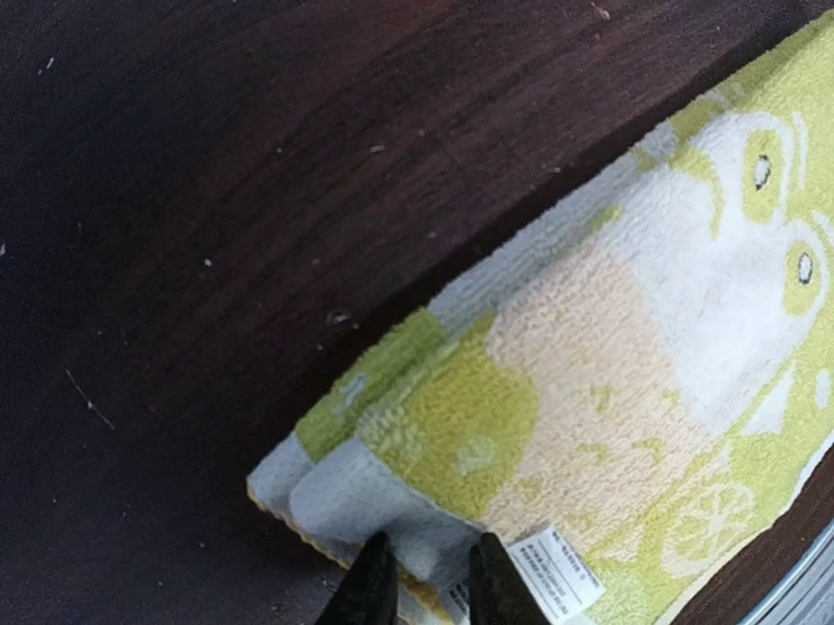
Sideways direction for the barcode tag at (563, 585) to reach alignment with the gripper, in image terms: left.
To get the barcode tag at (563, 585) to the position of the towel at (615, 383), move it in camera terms 0.2 inches to the right, 2.1 inches up and 0.3 inches back.
